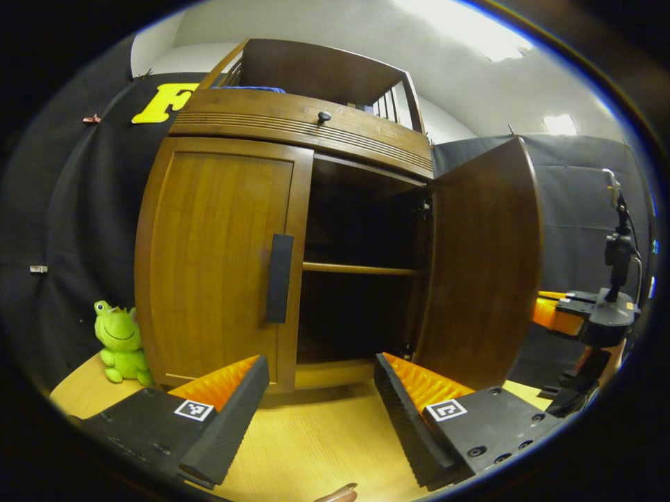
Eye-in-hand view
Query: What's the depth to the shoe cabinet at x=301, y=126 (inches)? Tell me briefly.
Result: I'd say 13.8in.
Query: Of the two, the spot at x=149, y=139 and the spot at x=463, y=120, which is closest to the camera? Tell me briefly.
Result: The spot at x=149, y=139, it seems.
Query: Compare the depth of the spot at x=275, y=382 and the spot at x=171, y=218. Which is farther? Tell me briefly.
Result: The spot at x=275, y=382 is more distant.
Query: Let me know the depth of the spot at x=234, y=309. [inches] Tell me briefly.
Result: About 12.5in.
